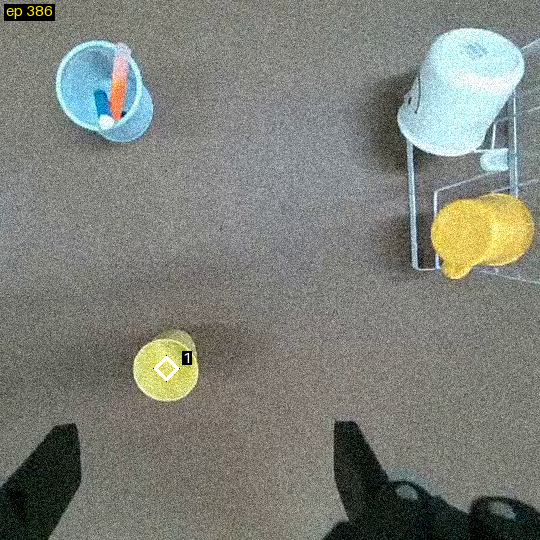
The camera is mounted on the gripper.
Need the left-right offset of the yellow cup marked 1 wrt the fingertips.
Roughly 81 millimetres to the left for the yellow cup marked 1.
